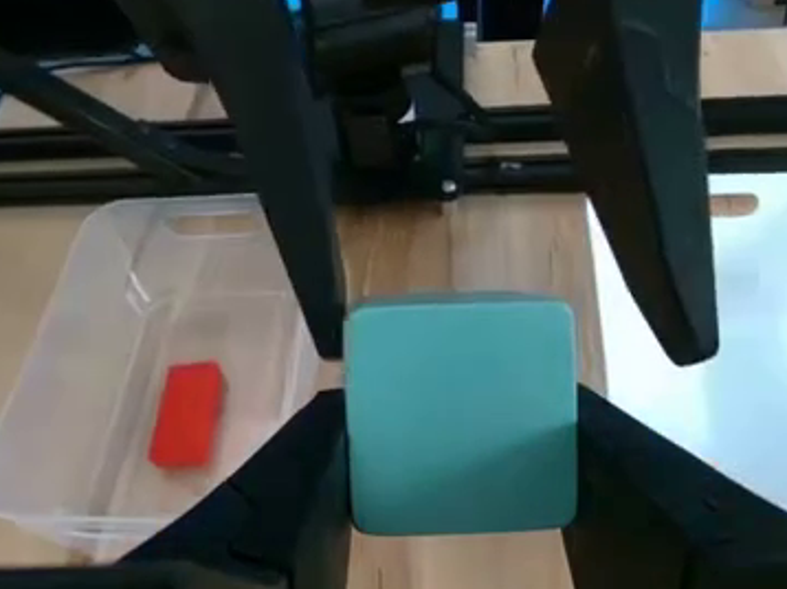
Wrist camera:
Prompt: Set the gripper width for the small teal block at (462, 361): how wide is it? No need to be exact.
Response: It measures about 1 inch.

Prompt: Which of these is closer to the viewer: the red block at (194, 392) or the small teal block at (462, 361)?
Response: The small teal block, it seems.

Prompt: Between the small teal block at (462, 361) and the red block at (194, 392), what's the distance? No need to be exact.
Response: Roughly 14 inches.

